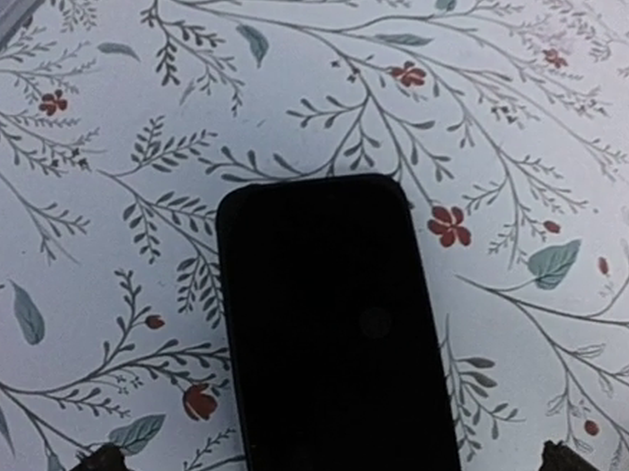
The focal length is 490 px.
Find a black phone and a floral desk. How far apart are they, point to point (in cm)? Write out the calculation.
Black phone: at (341, 375), depth ≈ 16.0 cm
Floral desk: at (481, 82), depth ≈ 22.3 cm
Gap in the image plane ≈ 13.9 cm
Depth gap = 22.3 - 16.0 = 6.3 cm
Distance = √(gap in the image plane² + depth gap²) = √(13.9² + 6.3²) = 15.3 cm
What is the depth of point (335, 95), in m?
0.208
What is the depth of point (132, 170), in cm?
18.4
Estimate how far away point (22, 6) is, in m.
0.221
